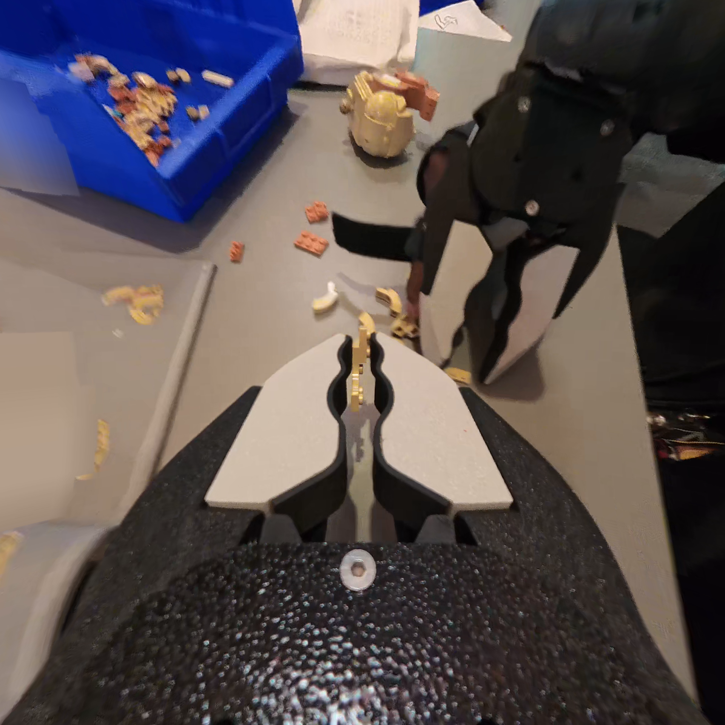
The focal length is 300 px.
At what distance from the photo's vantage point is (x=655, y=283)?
10.17 inches

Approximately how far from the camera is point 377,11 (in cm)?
31.8

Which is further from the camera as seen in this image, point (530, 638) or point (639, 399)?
point (639, 399)

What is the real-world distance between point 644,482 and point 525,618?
0.709ft

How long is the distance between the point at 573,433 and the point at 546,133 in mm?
173

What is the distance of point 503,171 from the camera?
14.5 centimetres

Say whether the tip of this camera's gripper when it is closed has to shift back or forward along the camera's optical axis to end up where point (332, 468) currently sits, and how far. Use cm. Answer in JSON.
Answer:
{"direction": "back", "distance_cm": 7.3}

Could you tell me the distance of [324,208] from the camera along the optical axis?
0.257 metres

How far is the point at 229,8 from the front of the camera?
0.271 metres

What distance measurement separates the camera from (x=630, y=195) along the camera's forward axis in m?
1.380

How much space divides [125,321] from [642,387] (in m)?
0.385

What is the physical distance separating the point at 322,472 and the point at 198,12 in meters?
0.431

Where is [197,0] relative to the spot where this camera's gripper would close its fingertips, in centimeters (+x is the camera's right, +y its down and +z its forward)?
(-14.8, -31.6, 13.2)

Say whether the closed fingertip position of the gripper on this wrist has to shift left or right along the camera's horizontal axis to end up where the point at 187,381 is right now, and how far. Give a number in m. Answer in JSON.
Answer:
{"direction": "left", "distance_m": 0.116}

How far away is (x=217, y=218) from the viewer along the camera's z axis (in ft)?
0.840

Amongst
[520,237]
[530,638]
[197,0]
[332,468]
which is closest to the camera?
[530,638]

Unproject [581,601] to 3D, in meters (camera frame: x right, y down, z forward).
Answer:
(0.035, 0.039, 0.049)

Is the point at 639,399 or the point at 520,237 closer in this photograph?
the point at 520,237

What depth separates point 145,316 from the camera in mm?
216

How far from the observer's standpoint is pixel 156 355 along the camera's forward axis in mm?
206

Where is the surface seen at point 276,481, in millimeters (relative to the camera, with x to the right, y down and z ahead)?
(-19, 26, 67)

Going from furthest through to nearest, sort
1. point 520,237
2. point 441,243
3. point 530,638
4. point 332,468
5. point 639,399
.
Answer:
point 639,399 → point 520,237 → point 441,243 → point 332,468 → point 530,638

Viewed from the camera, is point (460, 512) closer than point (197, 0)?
Yes

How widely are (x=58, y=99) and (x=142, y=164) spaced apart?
1.67 inches

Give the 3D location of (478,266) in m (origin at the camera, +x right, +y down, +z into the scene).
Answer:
(0.064, -0.053, 0.168)

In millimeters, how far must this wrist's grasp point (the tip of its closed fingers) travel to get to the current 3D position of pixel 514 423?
129

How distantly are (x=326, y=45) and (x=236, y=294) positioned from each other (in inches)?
11.21
